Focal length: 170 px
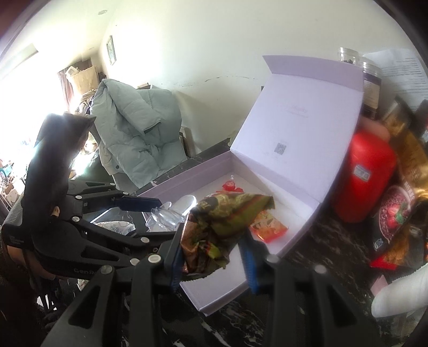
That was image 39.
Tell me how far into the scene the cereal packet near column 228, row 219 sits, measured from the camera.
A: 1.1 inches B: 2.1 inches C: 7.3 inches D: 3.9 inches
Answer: D: 3.9 inches
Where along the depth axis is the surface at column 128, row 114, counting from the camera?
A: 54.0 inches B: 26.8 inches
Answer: B: 26.8 inches
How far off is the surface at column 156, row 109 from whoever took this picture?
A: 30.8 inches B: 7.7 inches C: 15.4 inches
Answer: A: 30.8 inches
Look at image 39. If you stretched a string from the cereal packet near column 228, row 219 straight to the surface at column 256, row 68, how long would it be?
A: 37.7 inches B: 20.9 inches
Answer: B: 20.9 inches
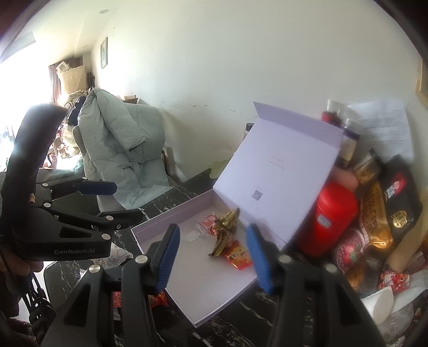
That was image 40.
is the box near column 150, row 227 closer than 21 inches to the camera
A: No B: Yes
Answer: B: Yes
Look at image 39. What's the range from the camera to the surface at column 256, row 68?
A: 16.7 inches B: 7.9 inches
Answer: A: 16.7 inches
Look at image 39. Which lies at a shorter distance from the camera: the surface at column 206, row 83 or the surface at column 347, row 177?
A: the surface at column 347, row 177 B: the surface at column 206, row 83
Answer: A: the surface at column 347, row 177
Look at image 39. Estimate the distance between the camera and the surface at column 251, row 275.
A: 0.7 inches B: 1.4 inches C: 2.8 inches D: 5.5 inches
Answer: C: 2.8 inches
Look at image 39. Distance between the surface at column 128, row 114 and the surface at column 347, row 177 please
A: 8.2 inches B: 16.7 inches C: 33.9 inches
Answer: C: 33.9 inches
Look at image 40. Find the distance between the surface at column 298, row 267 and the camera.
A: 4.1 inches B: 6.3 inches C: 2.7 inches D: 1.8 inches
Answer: C: 2.7 inches
